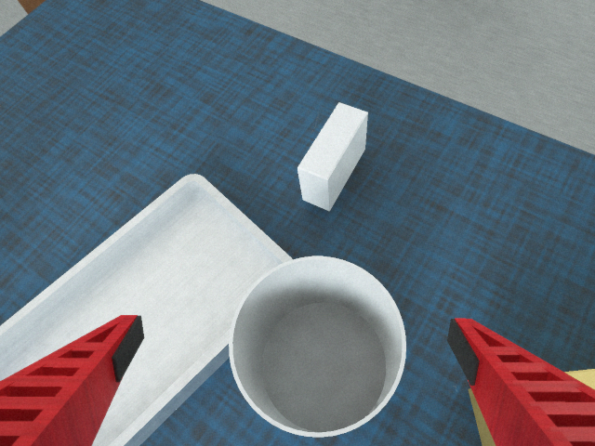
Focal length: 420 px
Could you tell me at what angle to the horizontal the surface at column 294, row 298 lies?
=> 90°
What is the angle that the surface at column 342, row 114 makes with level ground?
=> 0°
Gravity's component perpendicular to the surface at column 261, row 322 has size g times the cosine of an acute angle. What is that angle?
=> 90°
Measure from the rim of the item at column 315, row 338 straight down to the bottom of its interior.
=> 0.06 m
